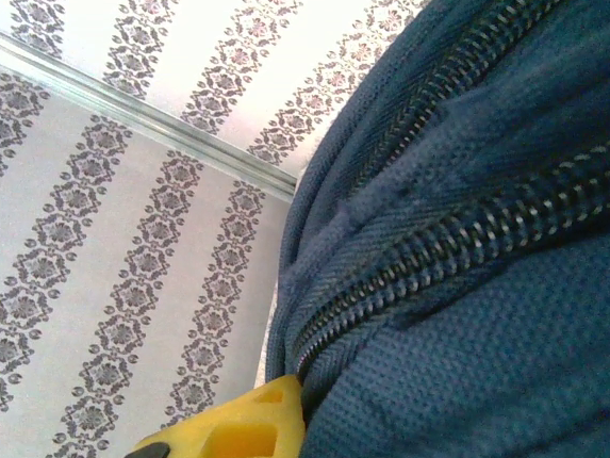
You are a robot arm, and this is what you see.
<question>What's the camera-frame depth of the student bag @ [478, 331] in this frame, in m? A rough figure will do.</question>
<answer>0.06 m, roughly.</answer>
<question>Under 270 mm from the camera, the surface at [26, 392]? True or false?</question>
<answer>false</answer>
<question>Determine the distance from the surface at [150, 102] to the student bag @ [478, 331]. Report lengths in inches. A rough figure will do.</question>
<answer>roughly 31 in</answer>
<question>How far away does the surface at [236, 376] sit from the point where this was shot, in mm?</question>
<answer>Roughly 696 mm from the viewpoint.</answer>
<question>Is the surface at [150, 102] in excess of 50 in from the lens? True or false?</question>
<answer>false</answer>
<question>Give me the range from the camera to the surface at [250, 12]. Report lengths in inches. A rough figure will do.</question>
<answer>22 in.</answer>
